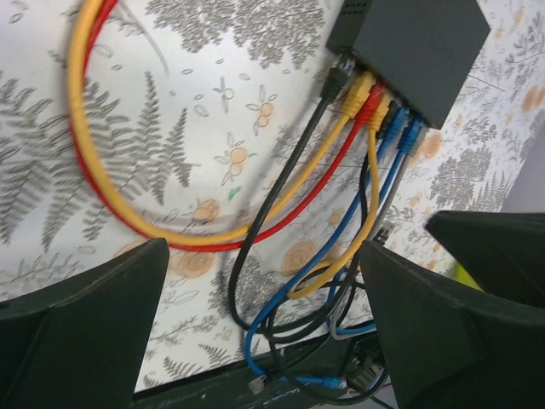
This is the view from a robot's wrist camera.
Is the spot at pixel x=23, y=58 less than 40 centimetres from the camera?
yes

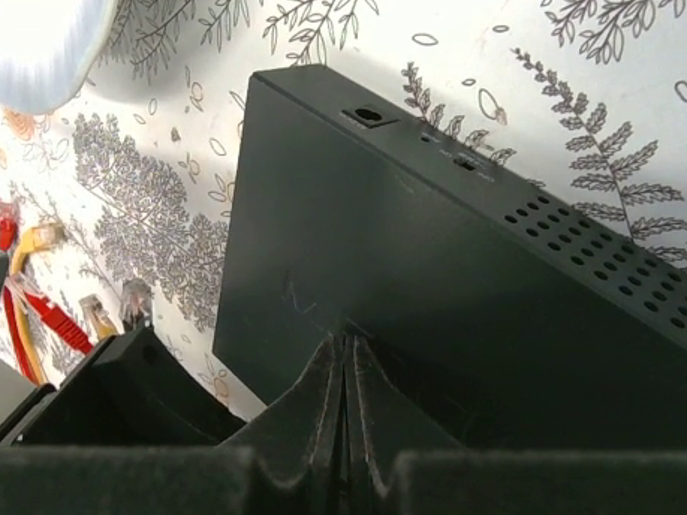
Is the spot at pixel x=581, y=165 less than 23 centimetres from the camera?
yes

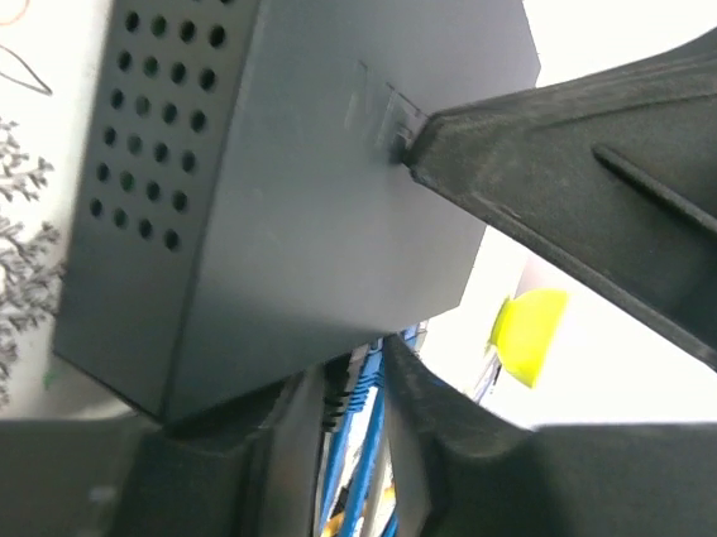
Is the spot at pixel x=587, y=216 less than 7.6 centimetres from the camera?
no

